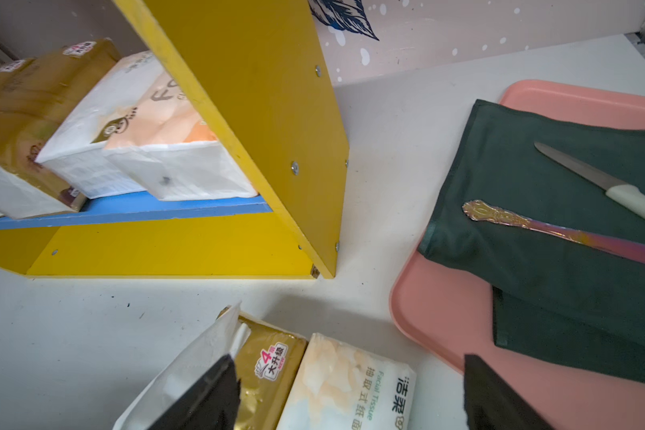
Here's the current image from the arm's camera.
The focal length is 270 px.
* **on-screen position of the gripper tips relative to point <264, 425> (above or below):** above
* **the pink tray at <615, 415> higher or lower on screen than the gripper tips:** lower
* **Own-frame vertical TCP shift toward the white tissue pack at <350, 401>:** down
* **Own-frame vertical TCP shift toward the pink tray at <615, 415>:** down
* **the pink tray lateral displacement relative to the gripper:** 0.199m right
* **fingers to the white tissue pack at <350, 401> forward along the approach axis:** 0.055m
